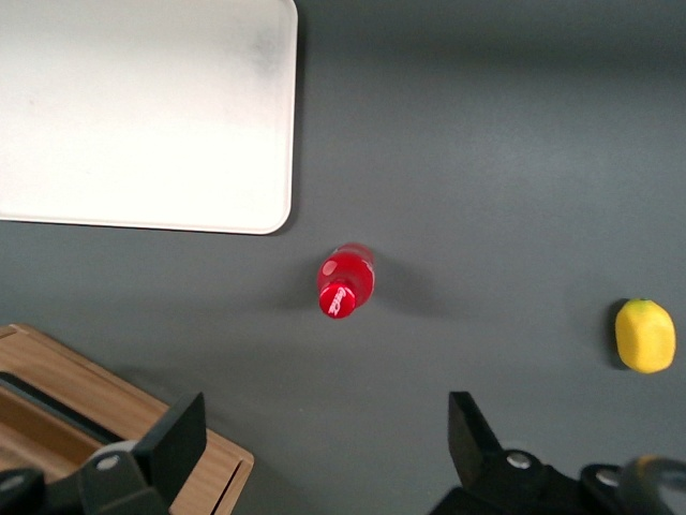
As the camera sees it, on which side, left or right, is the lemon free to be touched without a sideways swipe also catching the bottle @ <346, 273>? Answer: right
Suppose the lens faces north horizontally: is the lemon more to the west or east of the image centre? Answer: east
